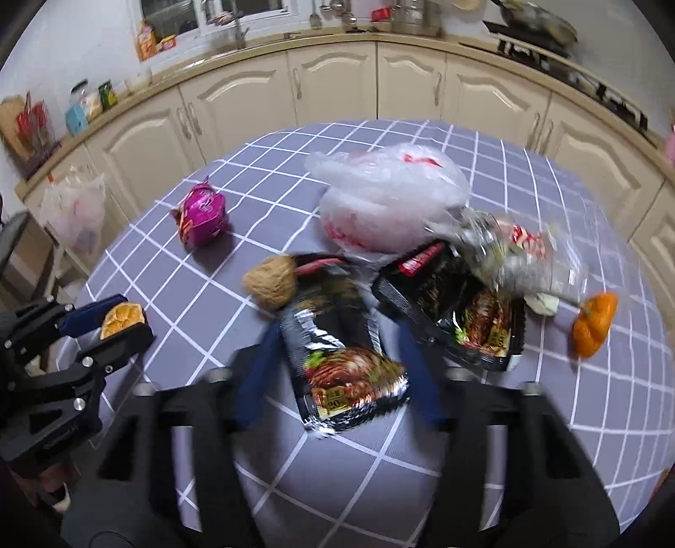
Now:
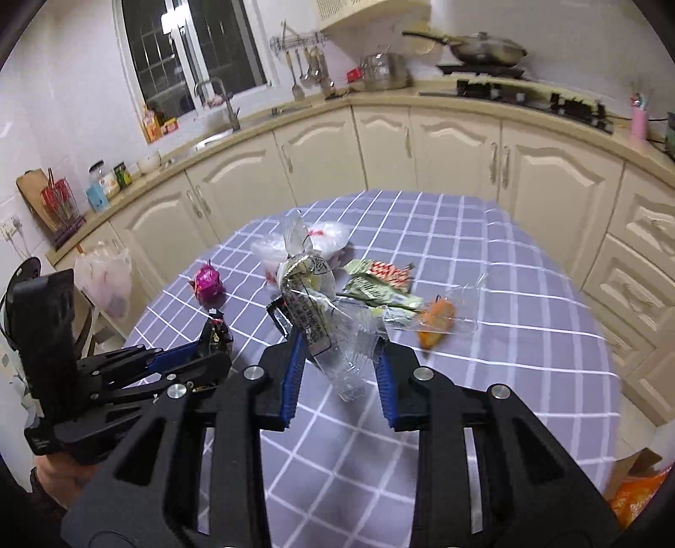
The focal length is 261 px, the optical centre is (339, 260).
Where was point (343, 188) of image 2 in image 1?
hidden
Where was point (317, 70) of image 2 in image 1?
[340, 3]
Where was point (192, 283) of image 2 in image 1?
[176, 213]
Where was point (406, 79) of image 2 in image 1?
[437, 30]
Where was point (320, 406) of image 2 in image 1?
hidden
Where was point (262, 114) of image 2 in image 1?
[273, 37]
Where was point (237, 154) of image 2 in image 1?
[241, 72]
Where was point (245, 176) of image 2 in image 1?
[247, 96]
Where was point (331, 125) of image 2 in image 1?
[352, 57]
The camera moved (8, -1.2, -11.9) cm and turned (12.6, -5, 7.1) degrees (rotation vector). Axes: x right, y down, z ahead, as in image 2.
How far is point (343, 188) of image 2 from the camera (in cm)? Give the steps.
In image 1: hidden, so can't triangulate
Depth by eye ≈ 137.3 cm
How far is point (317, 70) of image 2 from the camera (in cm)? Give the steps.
In image 1: (340, 3)
Lens distortion: too large to triangulate
Depth by eye ≈ 145.0 cm
